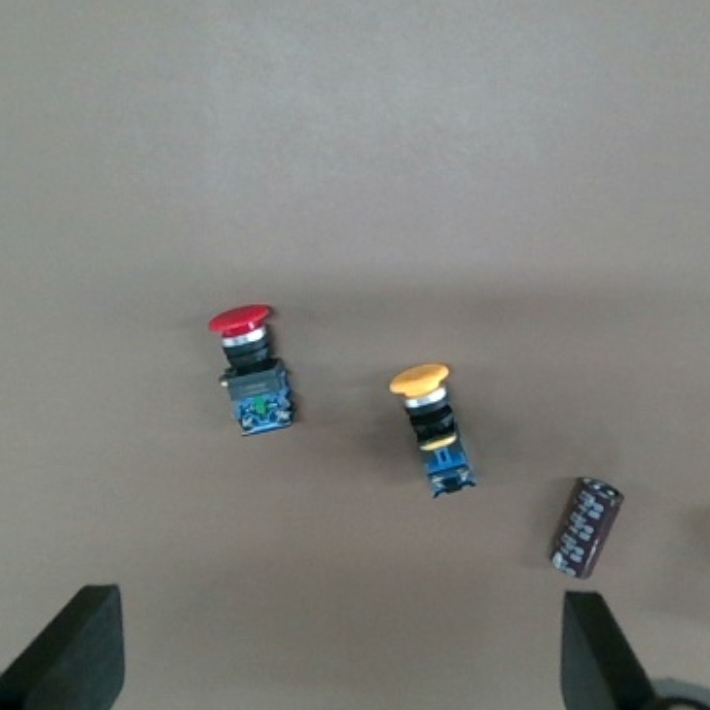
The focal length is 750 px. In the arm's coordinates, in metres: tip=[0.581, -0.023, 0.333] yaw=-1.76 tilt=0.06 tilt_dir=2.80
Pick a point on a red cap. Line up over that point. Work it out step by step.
Red cap: pixel (235, 322)
Going straight down, the gripper lands at: (381, 341)
Error right in the picture: about -0.090 m
Error up in the picture: about 0.017 m
Picture right, in the arm's axes = (cos(yaw), sin(yaw)) = (cos(-1.76), sin(-1.76)) = (-0.188, -0.982)
Picture up, in the arm's axes = (-sin(yaw), cos(yaw)) = (0.982, -0.188)
Move = error right * picture right + error up * picture up = -0.090 * (-0.188, -0.982) + 0.017 * (0.982, -0.188) = (0.034, 0.085) m
Target = tip + move = (0.581, -0.023) + (0.034, 0.085) = (0.615, 0.062) m
Distance to move = sqrt(0.034^2 + 0.085^2) = 0.092 m
Lined up to begin with (within 0.02 m)? 0.092 >= 0.02, so no
